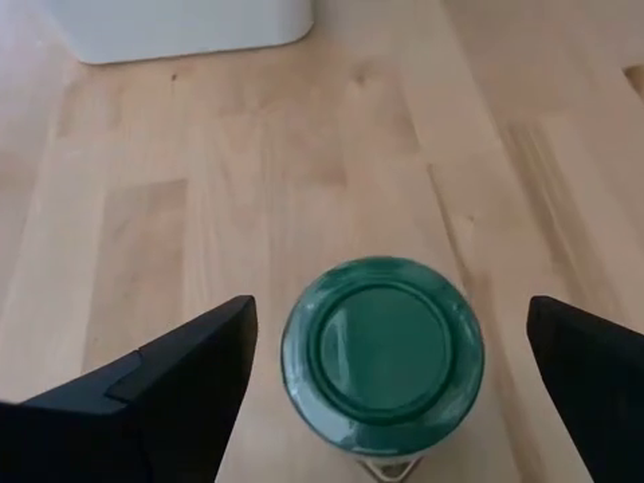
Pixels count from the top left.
Prompt: which one closer to camera, the green lid at (383, 350) or the spot at (310, 448)?
Response: the green lid at (383, 350)

Prompt: Relative to the camera, is the spot at (420, 54) nearer than the spot at (301, 267)?
Response: no

Prompt: How far off is the spot at (420, 54) from the green lid at (383, 350)?
Response: roughly 257 mm

Prompt: Tell me how far into the scene the spot at (39, 114) sits, measured from the camera.
Response: roughly 307 mm

Prompt: How far is it from the spot at (290, 51) over to the spot at (310, 448)?
Response: roughly 256 mm

